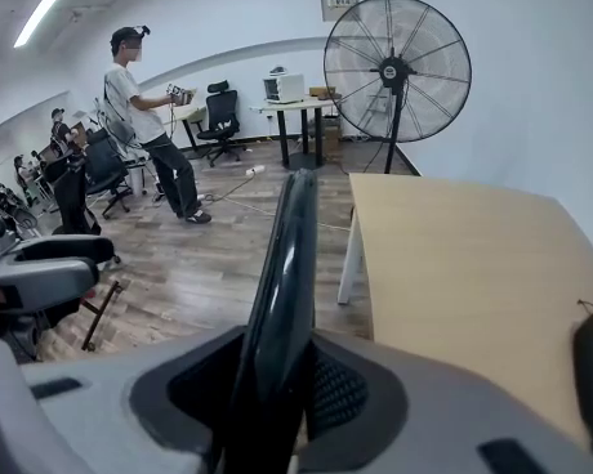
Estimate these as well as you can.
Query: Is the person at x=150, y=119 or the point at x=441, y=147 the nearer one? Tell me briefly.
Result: The person at x=150, y=119, by the look of it.
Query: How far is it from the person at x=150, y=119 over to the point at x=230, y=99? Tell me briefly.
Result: Roughly 1.72 metres in a straight line.
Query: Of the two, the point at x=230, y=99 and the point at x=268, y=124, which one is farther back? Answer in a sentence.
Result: The point at x=268, y=124 sits farther back.
